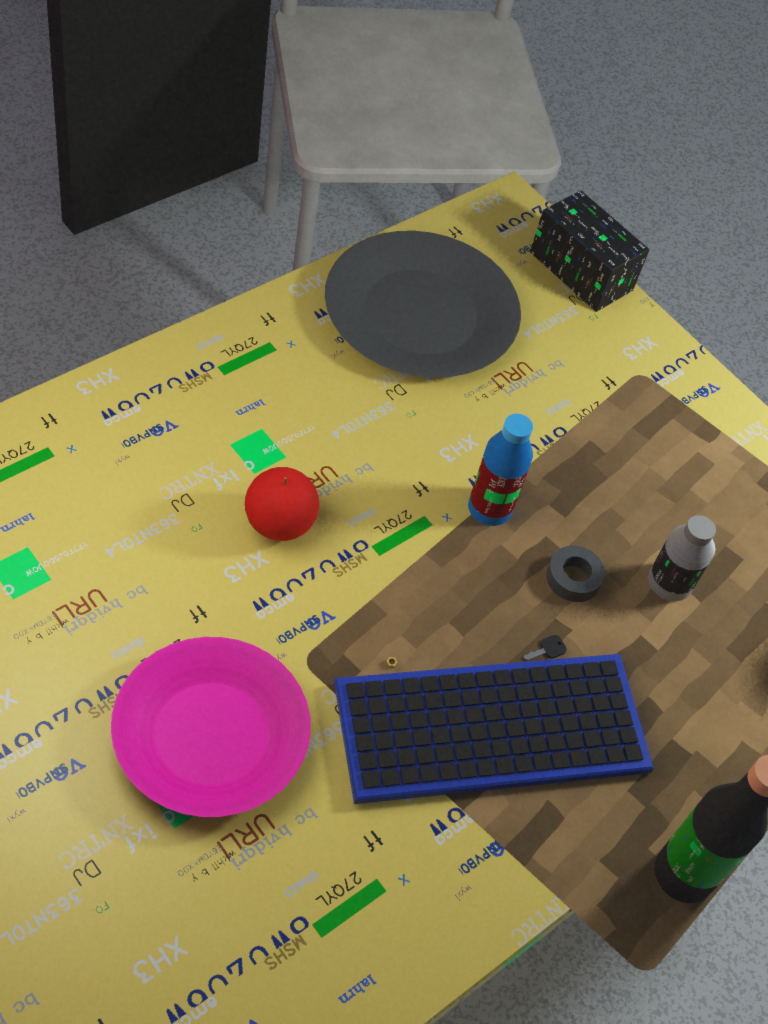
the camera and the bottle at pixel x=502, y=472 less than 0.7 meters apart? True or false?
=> False.
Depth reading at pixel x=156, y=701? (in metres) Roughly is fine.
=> 1.3 meters.
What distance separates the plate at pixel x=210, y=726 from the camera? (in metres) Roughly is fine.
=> 1.3 meters.
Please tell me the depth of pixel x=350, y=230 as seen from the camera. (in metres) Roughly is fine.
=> 2.8 meters.
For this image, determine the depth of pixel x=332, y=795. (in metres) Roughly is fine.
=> 1.3 meters.
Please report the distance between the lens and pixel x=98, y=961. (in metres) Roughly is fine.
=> 1.2 meters.
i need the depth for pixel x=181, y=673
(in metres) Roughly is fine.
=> 1.4 meters.
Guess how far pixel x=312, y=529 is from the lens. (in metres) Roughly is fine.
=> 1.5 meters.
